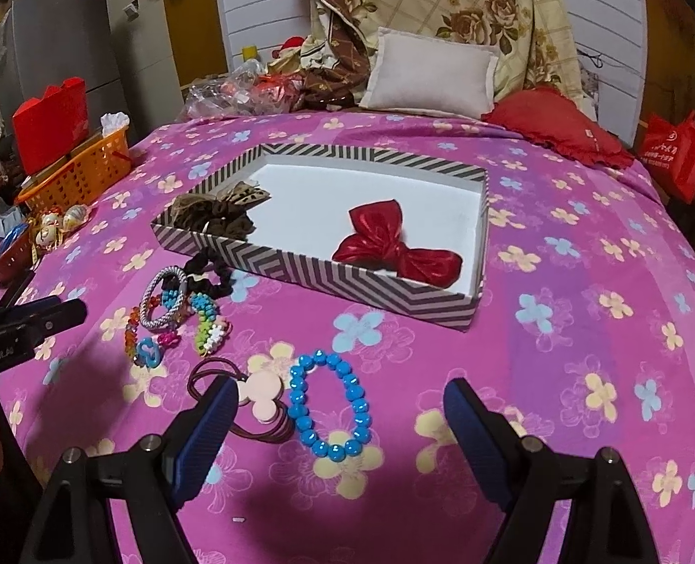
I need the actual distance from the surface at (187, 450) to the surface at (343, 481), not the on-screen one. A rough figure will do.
approximately 105 mm
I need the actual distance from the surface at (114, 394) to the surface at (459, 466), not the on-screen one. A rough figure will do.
approximately 248 mm
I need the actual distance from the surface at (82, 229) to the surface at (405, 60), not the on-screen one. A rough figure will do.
approximately 979 mm
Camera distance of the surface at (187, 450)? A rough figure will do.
approximately 64 mm
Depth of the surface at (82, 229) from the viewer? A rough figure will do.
approximately 388 mm
